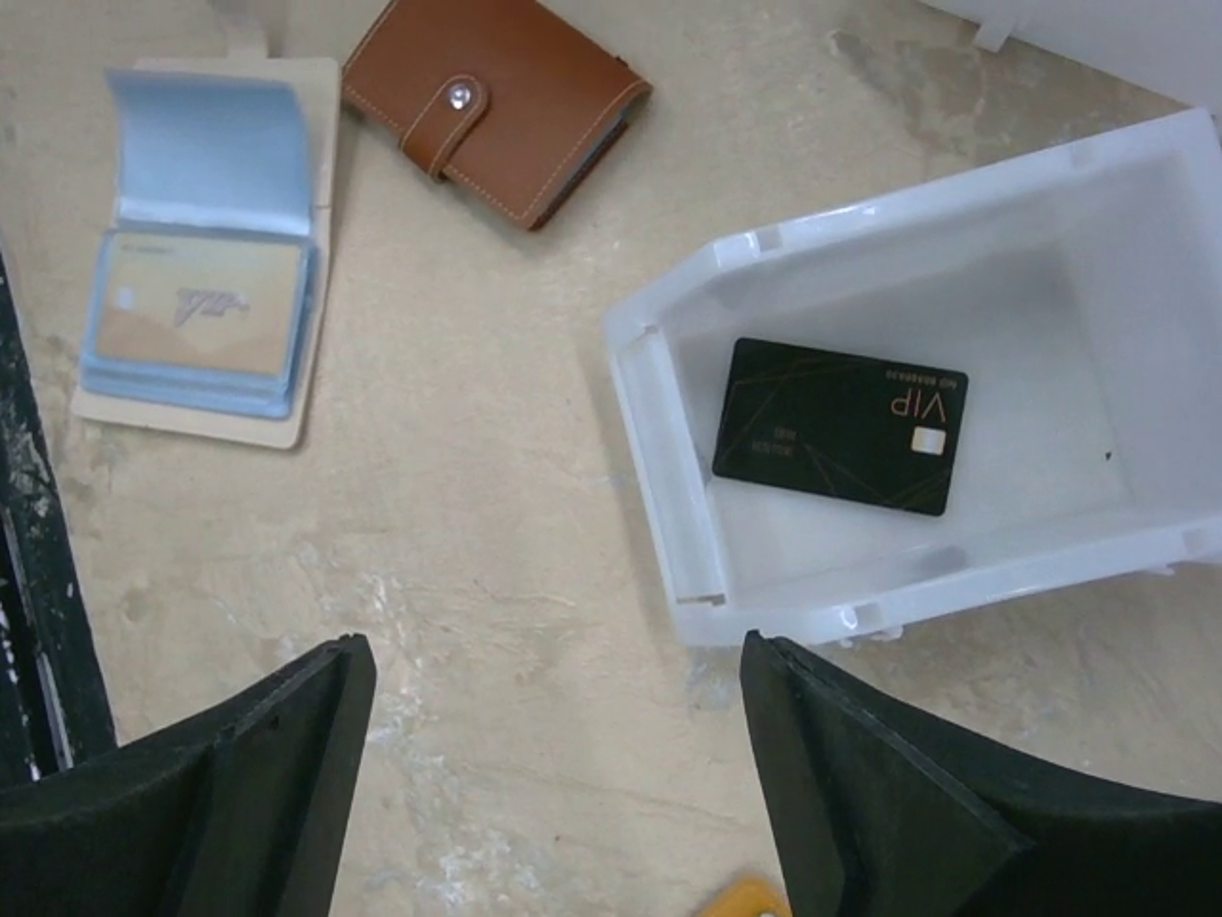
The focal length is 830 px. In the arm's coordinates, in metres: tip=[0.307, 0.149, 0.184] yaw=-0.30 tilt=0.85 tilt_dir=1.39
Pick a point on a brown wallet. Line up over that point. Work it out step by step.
Brown wallet: pixel (505, 100)
Spot straight below the gripper: (621, 548)
Error right in the image ≈ -0.043 m
Error up in the image ≈ 0.172 m
Image right, in the arm's axes = (cos(yaw), sin(yaw)) = (cos(-0.30), sin(-0.30)) = (0.955, -0.296)
Image up, in the arm's axes = (-sin(yaw), cos(yaw)) = (0.296, 0.955)
Move = error right * image right + error up * image up = -0.043 * (0.955, -0.296) + 0.172 * (0.296, 0.955) = (0.010, 0.177) m
Goal = tip + move = (0.307, 0.149) + (0.010, 0.177) = (0.317, 0.326) m
Length of the move = sqrt(0.010^2 + 0.177^2) = 0.177 m
Lined up already (within 0.02 m)? 0.177 >= 0.02, so no
